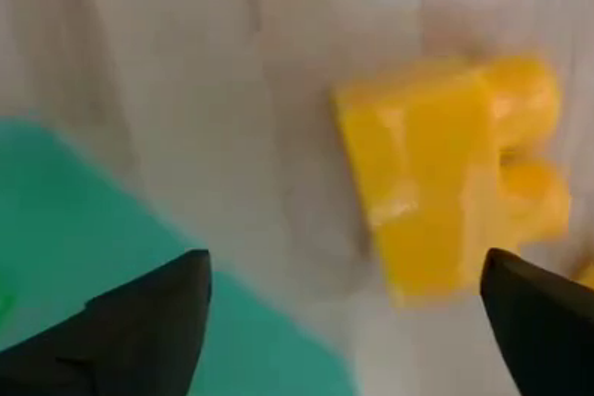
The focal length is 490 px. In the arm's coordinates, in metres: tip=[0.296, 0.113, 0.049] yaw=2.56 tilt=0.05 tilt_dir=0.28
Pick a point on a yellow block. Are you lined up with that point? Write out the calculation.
Yellow block: pixel (447, 173)
Spot straight below the gripper: (341, 162)
Offset right in the picture: about 0.030 m
Offset up in the picture: about 0.008 m (measured in the arm's xy plane; from this camera angle, the point appears below the landing spot)
Picture right, in the arm's axes = (cos(yaw), sin(yaw)) = (cos(2.56), sin(2.56)) = (-0.836, 0.549)
Picture up, in the arm's axes = (-sin(yaw), cos(yaw)) = (-0.549, -0.836)
Move = offset right * picture right + offset up * picture up = 0.030 * (-0.836, 0.549) + 0.008 * (-0.549, -0.836) = (-0.029, 0.010) m
New position = tip + move = (0.296, 0.113) + (-0.029, 0.010) = (0.267, 0.123) m
Length of the move = sqrt((-0.029)^2 + 0.010^2) = 0.031 m
Lined up (within 0.02 m)? 0.031 >= 0.02, so no
